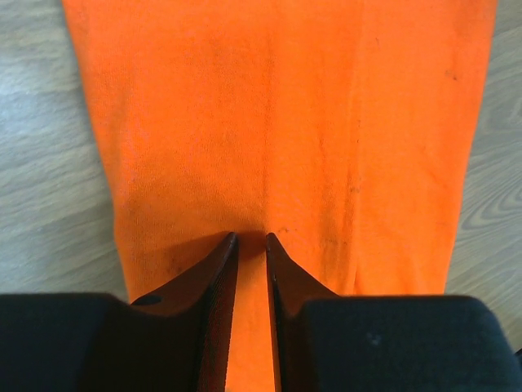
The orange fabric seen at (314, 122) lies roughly 6.4 centimeters from the fingertips.
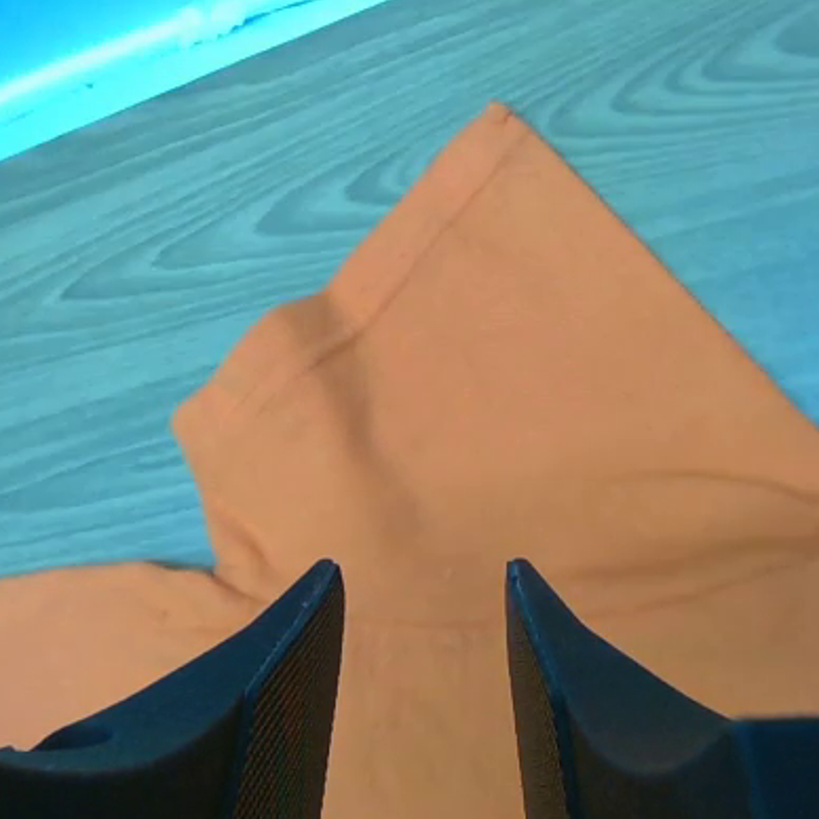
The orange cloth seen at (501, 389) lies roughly 11.5 centimeters from the fingertips.
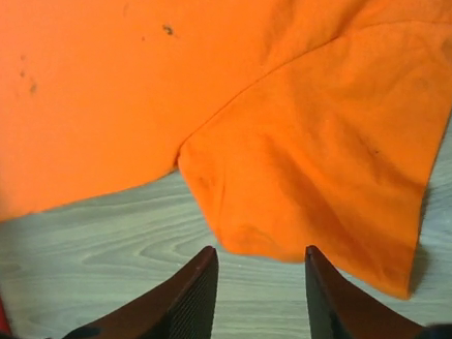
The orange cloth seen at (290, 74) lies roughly 11.5 centimeters from the fingertips.
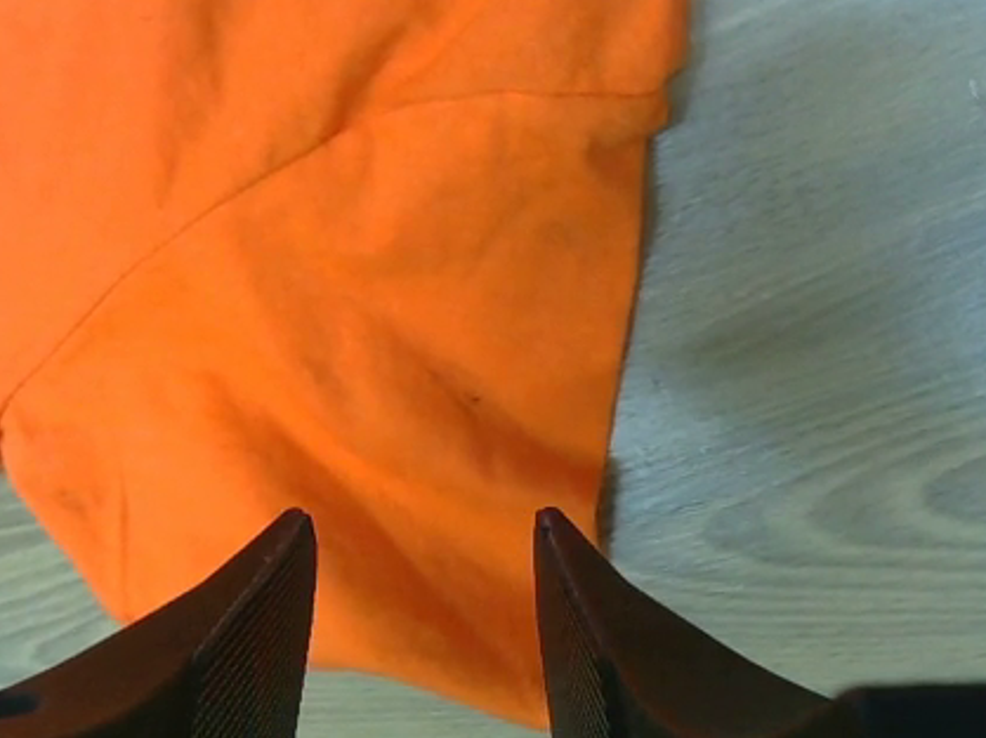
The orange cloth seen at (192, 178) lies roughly 10.0 centimeters from the fingertips.
